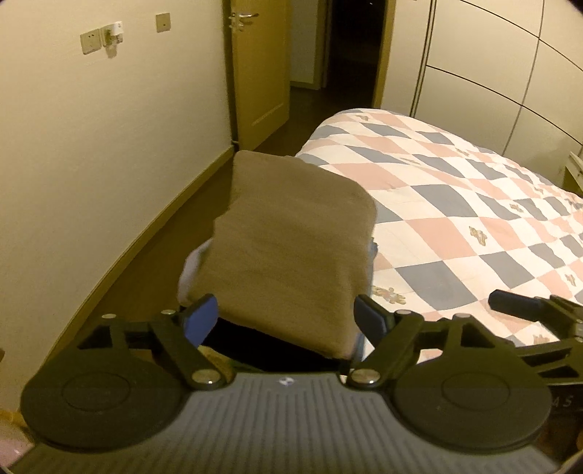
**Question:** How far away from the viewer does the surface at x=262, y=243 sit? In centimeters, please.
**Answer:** Roughly 28 centimeters from the viewpoint.

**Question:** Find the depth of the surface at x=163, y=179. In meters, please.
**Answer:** 1.33 meters.

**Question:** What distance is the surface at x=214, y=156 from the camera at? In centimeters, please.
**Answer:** Roughly 170 centimeters.

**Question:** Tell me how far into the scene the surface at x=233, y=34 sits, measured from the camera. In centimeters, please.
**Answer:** Roughly 122 centimeters.

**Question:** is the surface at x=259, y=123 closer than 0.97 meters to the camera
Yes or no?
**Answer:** no

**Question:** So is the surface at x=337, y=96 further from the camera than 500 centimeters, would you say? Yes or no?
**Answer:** no

